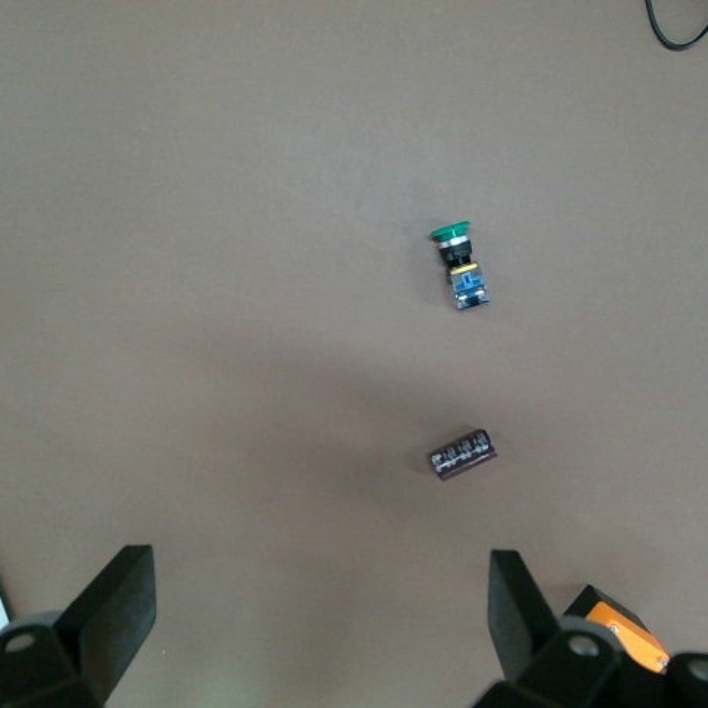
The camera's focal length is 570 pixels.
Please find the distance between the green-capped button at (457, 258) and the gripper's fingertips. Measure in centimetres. 40.5 cm.
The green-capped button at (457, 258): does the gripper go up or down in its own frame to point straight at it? Up.
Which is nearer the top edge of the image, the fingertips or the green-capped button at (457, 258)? The green-capped button at (457, 258).
